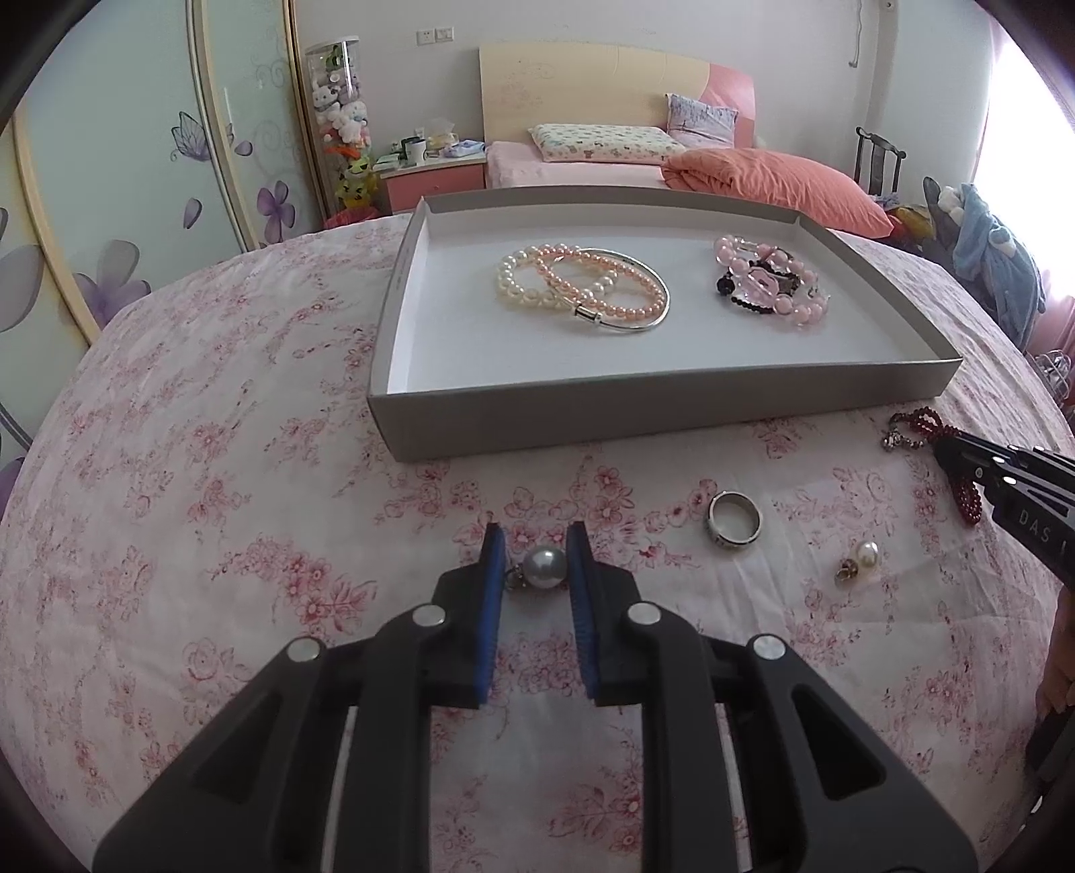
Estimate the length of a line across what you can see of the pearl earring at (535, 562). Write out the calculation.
True span ≈ 1.2 cm
Endpoints: (535, 547), (536, 588)
Span in pixels = √((536 − 535)² + (588 − 547)²) = 41 px
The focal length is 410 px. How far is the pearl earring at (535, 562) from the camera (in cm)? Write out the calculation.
Distance = focal length × true span ÷ span in pixels = 410 × 1.2 ÷ 41 = 12.0 cm
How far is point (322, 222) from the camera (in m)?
1.74
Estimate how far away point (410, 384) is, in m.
0.17
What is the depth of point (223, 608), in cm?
10.8
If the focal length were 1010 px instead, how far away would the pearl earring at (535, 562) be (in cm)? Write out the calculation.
Distance = focal length × true span ÷ span in pixels = 1010 × 1.2 ÷ 41 = 29.6 cm
